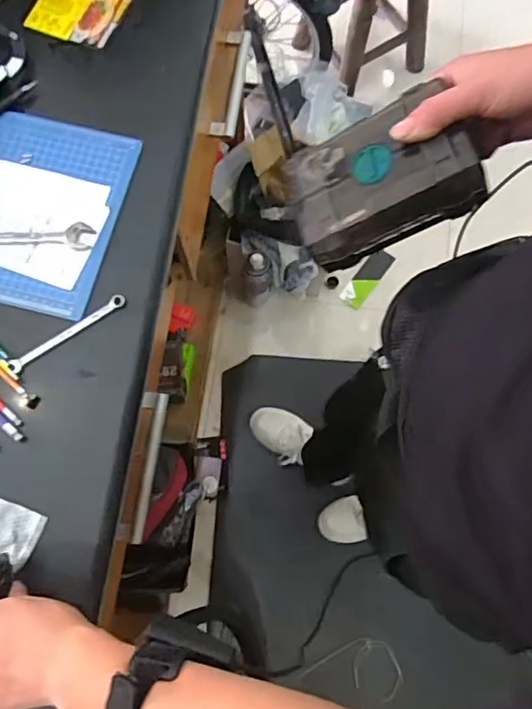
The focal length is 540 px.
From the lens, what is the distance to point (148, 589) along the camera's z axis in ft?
3.59

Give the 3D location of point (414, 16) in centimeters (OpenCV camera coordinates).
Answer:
(43.8, -99.4, 163.1)

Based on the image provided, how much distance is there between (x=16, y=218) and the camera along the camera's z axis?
0.60m

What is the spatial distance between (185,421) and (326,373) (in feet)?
1.33

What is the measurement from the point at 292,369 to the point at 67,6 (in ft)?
3.16

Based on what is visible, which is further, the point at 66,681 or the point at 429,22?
the point at 429,22

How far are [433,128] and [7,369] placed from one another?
0.45 metres

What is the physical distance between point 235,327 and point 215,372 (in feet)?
0.44

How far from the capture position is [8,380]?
21.49 inches

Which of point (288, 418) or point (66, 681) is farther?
point (288, 418)

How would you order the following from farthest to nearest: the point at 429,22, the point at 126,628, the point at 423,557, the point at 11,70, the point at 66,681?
the point at 429,22 → the point at 126,628 → the point at 11,70 → the point at 423,557 → the point at 66,681

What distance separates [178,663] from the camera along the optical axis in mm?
360

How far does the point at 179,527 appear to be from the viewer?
41.80 inches

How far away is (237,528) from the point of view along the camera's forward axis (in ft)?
4.43

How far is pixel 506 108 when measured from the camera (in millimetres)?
390

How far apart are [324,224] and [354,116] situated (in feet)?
3.95

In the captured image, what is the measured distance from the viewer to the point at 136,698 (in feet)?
1.09

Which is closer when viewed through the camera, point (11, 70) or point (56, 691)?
point (56, 691)

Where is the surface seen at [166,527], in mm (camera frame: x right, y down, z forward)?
(-195, 340, 1053)

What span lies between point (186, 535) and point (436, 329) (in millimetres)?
833

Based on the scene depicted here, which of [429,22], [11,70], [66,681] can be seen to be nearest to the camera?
[66,681]

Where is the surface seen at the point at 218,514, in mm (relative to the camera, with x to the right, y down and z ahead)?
(-120, 402, 1349)

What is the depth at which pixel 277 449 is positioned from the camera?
1.33 metres
